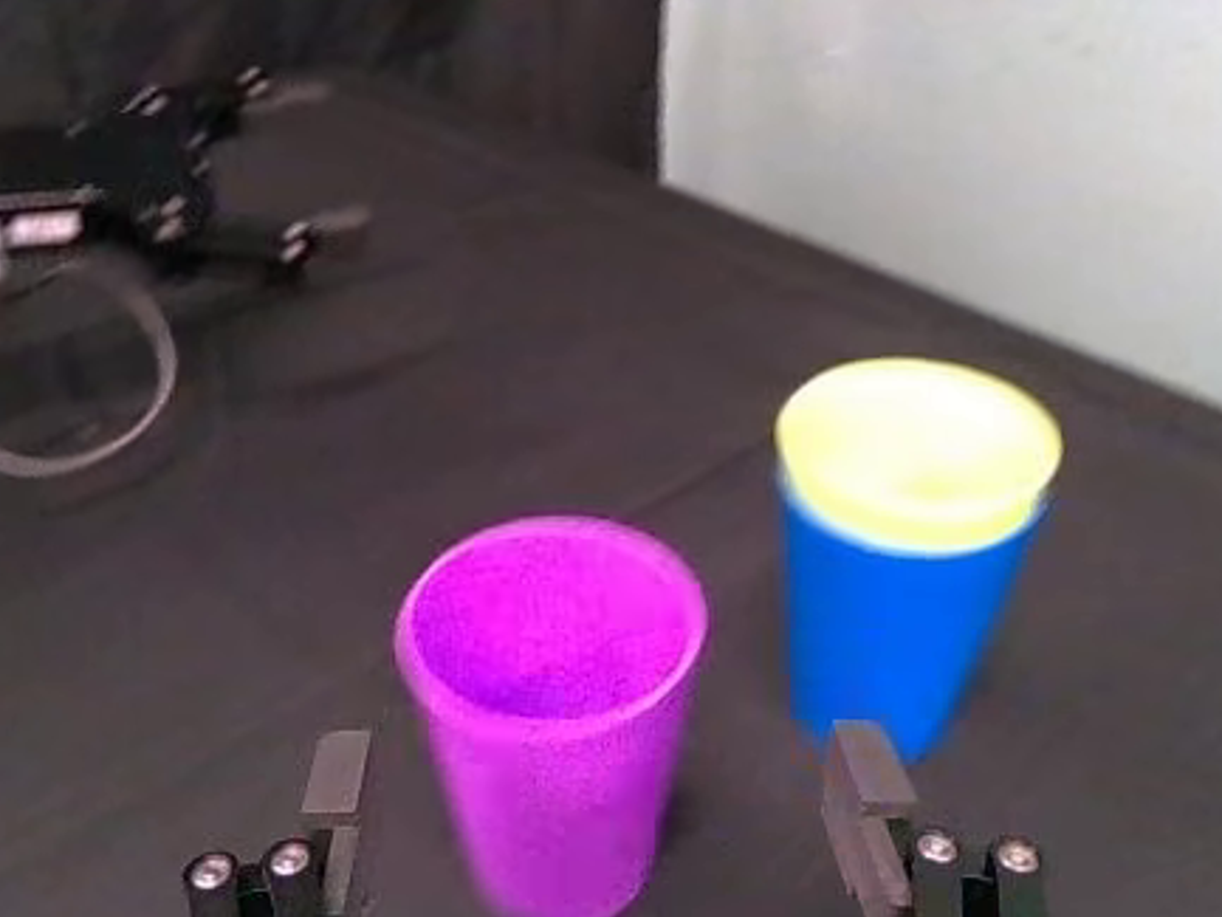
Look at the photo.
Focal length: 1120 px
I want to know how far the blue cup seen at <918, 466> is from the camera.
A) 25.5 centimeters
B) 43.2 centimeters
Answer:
A)
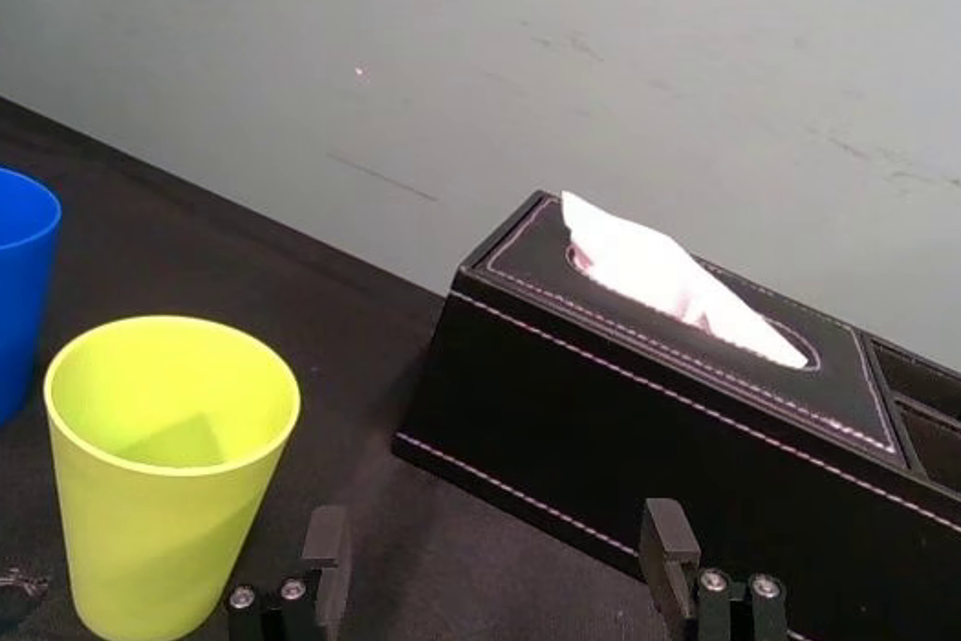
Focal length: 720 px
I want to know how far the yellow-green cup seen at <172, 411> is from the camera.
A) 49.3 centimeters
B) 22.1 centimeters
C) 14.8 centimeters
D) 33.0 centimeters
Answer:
B)
